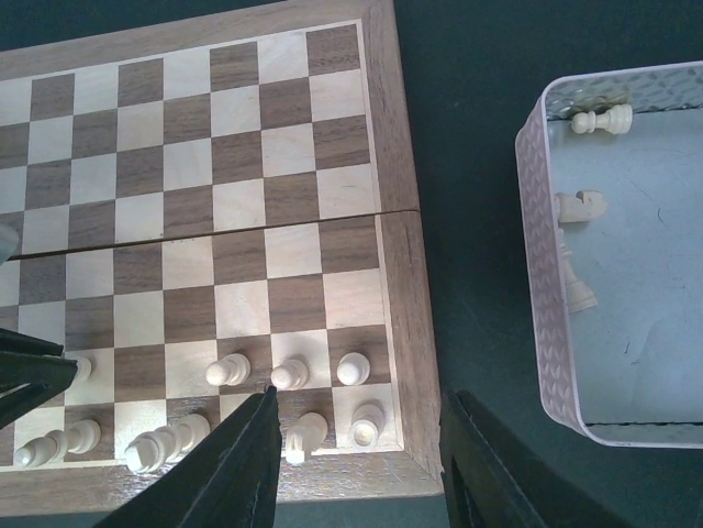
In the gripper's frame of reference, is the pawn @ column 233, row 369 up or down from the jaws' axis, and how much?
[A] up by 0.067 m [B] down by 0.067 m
B
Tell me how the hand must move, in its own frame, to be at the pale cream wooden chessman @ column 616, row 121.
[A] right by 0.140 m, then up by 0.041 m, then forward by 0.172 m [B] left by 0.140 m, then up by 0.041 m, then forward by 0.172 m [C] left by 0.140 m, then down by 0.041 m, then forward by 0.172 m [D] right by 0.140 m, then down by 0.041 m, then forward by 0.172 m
A
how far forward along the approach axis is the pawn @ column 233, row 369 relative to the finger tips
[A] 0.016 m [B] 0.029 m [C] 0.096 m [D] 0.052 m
C
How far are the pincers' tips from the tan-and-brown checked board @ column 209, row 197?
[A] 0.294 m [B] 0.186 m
B
